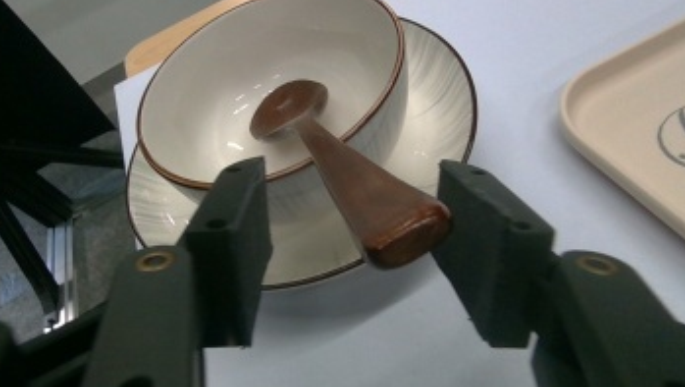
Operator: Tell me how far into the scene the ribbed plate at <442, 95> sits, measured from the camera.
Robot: about 214 mm
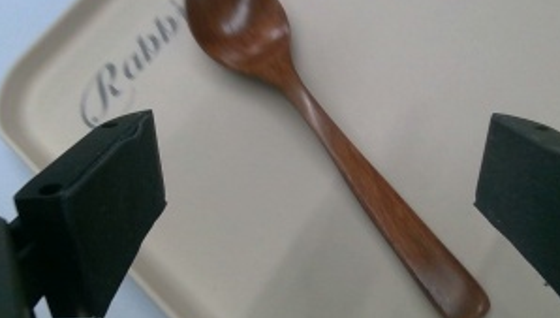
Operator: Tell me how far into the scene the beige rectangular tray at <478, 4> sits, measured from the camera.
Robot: about 169 mm
